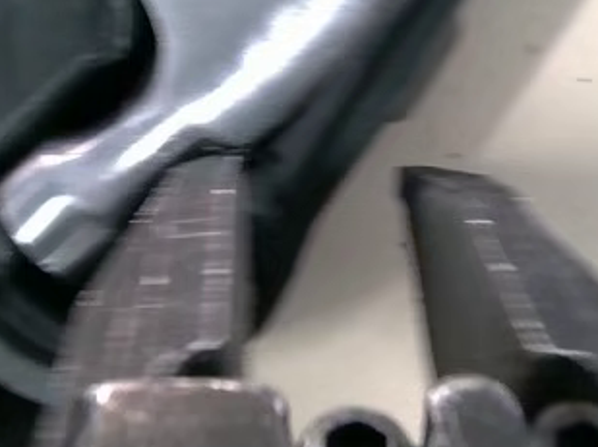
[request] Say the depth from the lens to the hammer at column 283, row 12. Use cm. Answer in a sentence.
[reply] In camera coordinates, the hammer at column 283, row 12 has a depth of 10.6 cm.
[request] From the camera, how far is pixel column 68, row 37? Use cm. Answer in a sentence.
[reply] The camera is separated from pixel column 68, row 37 by 11.6 cm.
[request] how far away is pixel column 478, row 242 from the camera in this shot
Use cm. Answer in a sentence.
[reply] From the viewpoint of this photo, pixel column 478, row 242 is 7.1 cm away.
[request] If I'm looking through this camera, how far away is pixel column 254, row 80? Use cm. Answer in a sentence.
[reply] In camera coordinates, pixel column 254, row 80 has a depth of 9.9 cm.
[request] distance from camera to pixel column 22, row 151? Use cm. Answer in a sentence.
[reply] Seen from the camera, pixel column 22, row 151 lies at a depth of 10.5 cm.
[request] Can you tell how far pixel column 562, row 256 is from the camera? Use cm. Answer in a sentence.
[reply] In this image, the depth of pixel column 562, row 256 is roughly 6.9 cm.
